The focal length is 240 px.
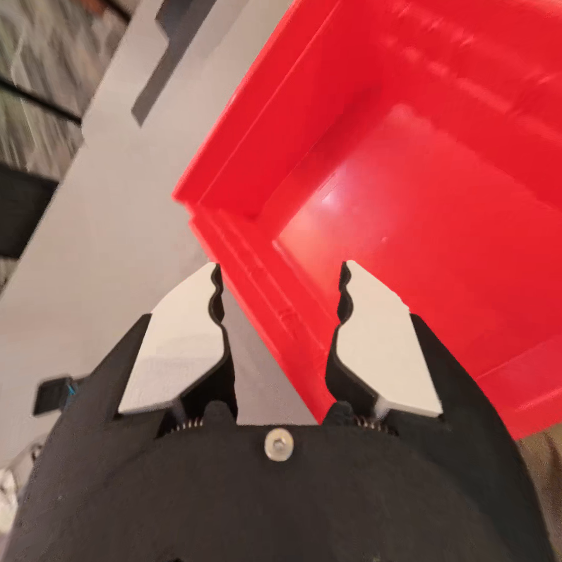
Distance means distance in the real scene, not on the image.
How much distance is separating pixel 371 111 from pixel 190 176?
182 mm

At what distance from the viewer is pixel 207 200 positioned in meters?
0.231

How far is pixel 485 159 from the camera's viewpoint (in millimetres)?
186

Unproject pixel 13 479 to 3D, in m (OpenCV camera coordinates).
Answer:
(-0.771, 0.571, 0.680)

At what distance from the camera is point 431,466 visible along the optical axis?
4.6 cm

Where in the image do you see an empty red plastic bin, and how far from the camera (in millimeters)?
[380,127], 222 millimeters

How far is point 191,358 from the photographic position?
71mm

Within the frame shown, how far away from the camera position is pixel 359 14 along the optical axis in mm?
175

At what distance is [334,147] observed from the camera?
0.243 m

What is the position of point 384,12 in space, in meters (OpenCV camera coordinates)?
(0.070, -0.183, 0.161)

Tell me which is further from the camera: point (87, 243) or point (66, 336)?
point (66, 336)

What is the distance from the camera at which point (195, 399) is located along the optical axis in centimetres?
6.4

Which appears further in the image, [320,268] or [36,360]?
[36,360]

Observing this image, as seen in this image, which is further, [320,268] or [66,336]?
[66,336]

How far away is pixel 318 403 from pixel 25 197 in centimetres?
112.4

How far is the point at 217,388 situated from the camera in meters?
0.071

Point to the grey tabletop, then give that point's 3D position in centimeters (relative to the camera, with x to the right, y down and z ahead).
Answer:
[100,258], at (-35.8, -4.4, 46.7)

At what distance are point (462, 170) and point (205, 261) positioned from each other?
0.298 meters

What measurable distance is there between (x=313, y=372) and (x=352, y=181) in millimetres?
183
